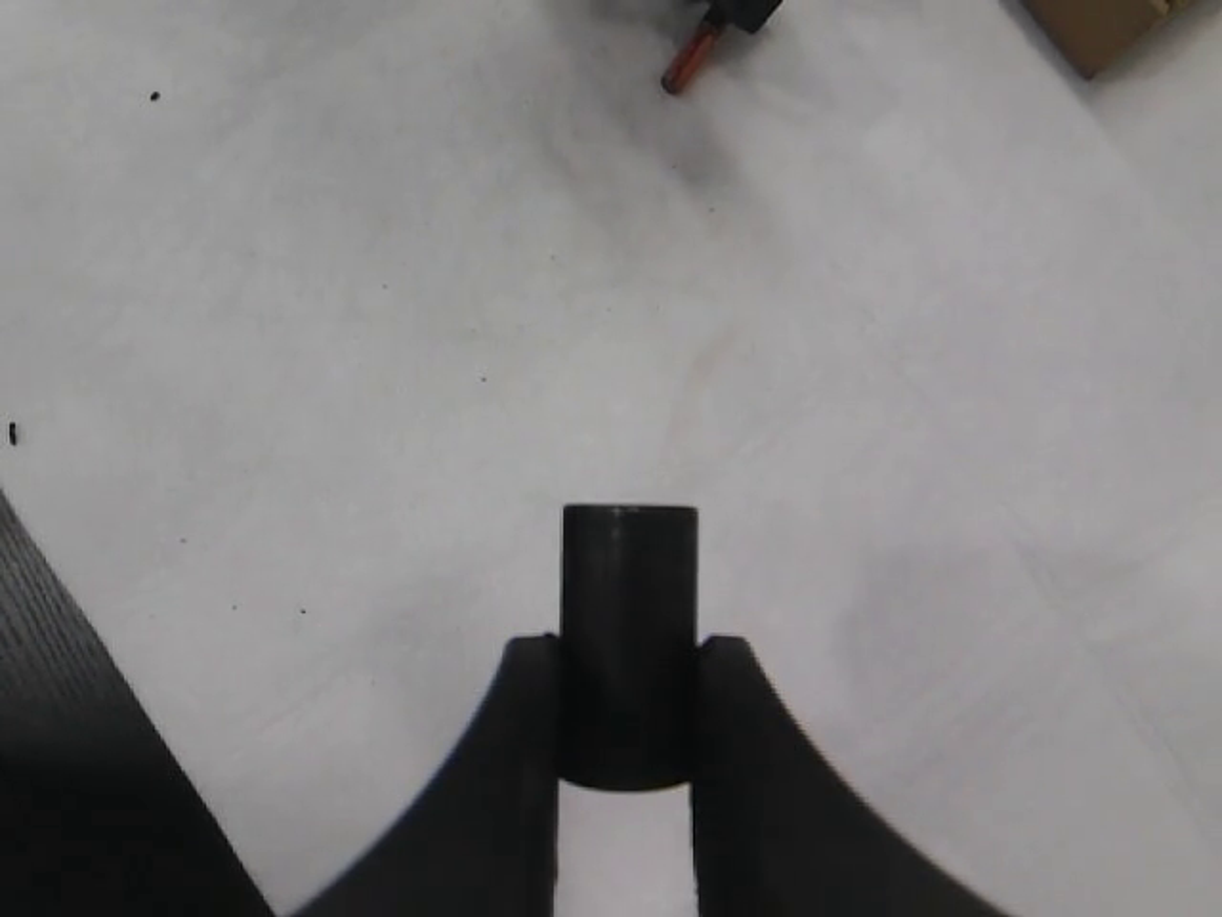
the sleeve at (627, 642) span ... 0.032 meters
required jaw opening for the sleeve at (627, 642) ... 0.017 meters
